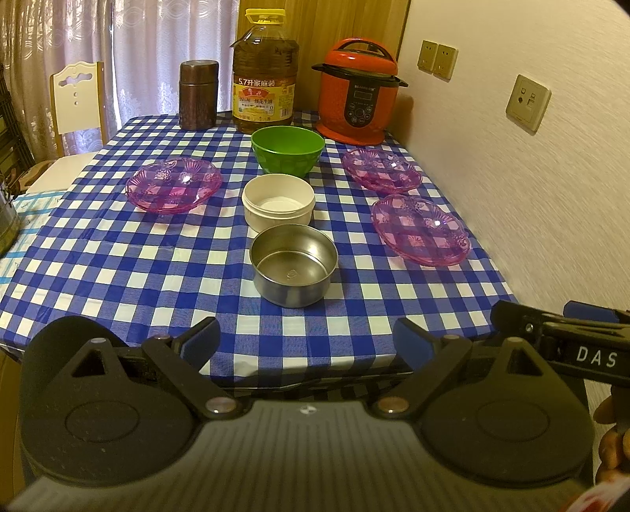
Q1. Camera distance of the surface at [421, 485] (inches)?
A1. Estimated at 1.4 in.

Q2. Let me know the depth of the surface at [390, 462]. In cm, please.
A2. Estimated at 4.2 cm.

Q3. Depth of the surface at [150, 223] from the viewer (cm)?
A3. I'd estimate 44.7 cm.

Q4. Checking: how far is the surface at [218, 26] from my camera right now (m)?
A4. It's 1.220 m away.

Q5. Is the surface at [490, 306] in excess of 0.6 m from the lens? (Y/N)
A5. N.

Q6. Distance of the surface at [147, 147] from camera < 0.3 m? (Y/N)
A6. N.

